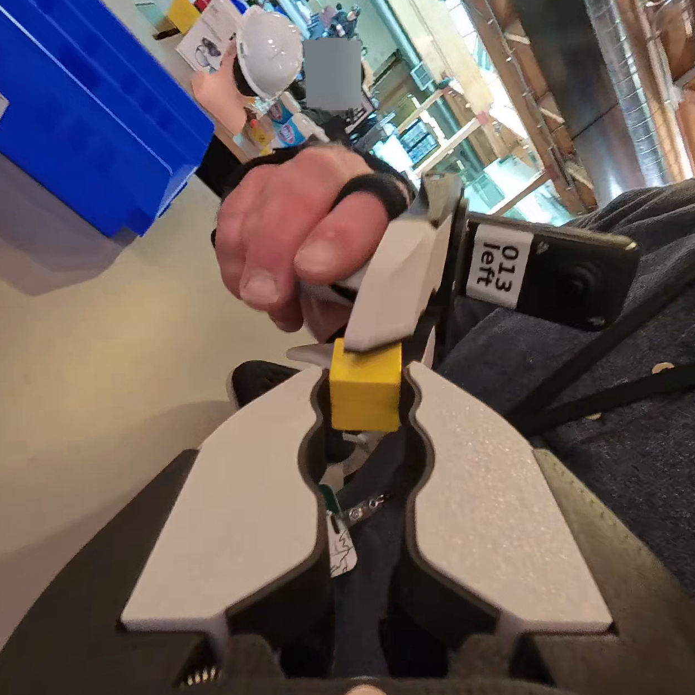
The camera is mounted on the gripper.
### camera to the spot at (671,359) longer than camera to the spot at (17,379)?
No

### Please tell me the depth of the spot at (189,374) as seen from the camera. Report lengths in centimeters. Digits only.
44.1

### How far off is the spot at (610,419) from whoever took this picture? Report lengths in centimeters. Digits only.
25.3

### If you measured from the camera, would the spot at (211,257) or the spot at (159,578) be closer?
spot at (159,578)

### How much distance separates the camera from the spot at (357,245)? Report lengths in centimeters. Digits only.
15.9

